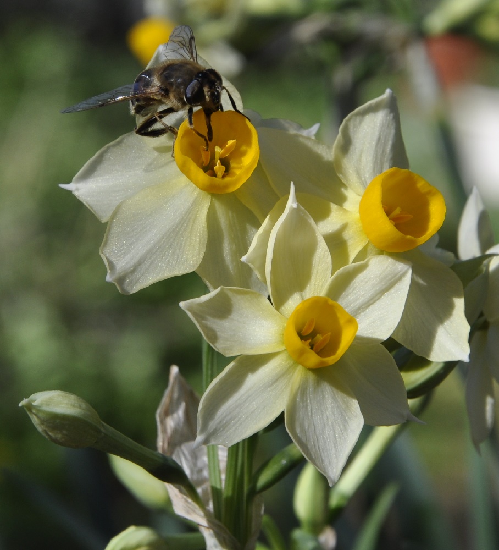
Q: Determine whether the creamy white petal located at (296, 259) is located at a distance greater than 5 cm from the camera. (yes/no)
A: yes
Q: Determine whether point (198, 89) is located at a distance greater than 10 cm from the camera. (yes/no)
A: yes
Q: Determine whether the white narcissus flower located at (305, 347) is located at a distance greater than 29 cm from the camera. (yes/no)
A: no
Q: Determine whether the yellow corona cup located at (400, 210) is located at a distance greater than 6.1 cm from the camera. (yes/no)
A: yes
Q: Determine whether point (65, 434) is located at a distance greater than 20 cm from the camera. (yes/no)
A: no
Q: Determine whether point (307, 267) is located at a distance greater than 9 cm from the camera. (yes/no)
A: yes
